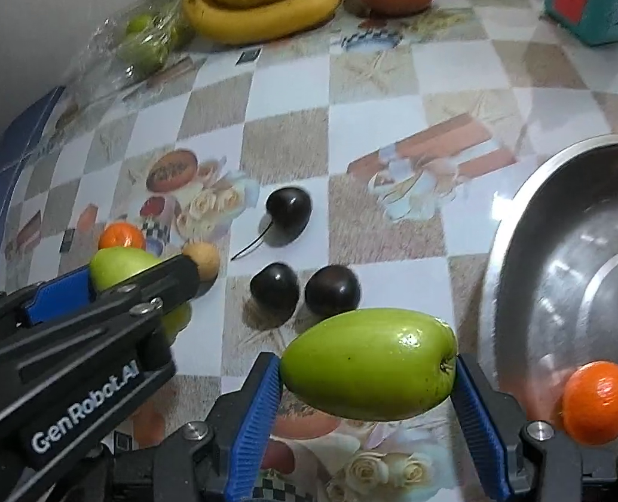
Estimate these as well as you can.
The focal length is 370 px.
the spot at (571,73) vs the spot at (336,14) nearer: spot at (571,73)
farther from viewpoint the spot at (546,386) vs the spot at (587,19): spot at (587,19)
the spot at (135,75) depth from viewpoint (centimetres): 37.1
